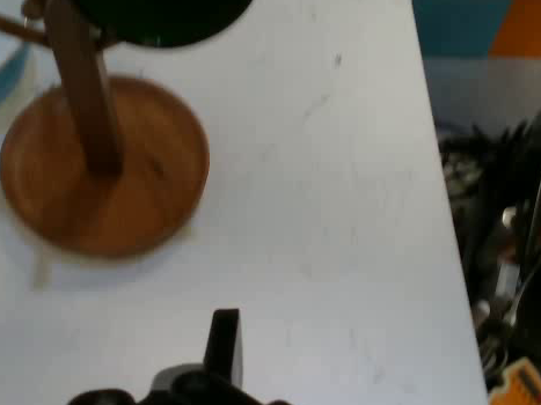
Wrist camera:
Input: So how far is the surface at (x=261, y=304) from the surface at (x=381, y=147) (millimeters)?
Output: 158 mm.
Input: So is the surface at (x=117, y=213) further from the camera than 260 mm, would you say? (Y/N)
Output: Y.
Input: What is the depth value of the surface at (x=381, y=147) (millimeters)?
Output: 537 mm.
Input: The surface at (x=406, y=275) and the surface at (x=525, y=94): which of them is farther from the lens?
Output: The surface at (x=525, y=94).
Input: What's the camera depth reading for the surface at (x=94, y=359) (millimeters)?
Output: 447 mm.
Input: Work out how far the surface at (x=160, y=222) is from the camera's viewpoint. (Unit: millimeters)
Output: 494 mm.
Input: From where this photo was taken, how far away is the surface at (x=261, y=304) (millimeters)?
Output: 472 mm.
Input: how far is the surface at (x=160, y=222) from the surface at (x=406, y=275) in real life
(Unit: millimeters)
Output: 176 mm.
